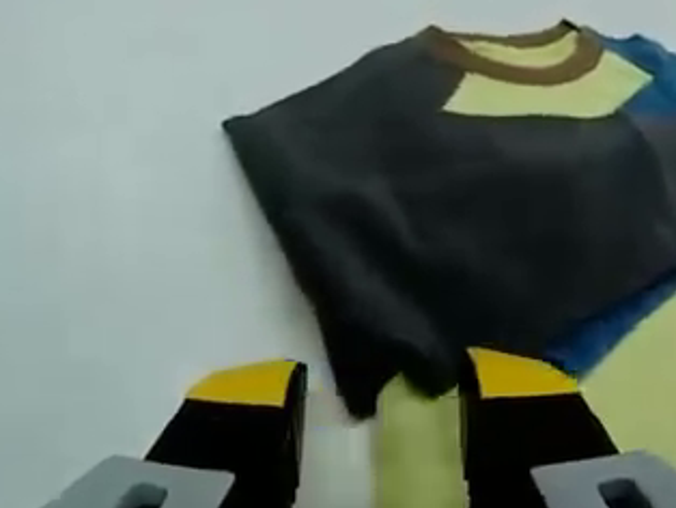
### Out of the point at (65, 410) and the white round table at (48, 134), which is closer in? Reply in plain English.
Between the point at (65, 410) and the white round table at (48, 134), the lens is nearest to the point at (65, 410).

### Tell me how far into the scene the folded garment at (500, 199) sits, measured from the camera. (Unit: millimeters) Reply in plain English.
The distance between the camera and the folded garment at (500, 199) comes out to 176 mm.

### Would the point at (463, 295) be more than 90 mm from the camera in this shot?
Yes.

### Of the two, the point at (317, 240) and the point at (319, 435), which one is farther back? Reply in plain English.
Of the point at (317, 240) and the point at (319, 435), the one with the larger depth is the point at (317, 240).

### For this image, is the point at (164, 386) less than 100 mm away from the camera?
No.

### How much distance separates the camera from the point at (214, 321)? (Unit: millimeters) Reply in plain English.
Relative to the camera, the point at (214, 321) sits at a depth of 154 mm.

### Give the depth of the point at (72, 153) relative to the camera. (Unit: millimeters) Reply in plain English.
Looking through the camera, the point at (72, 153) is about 199 mm away.

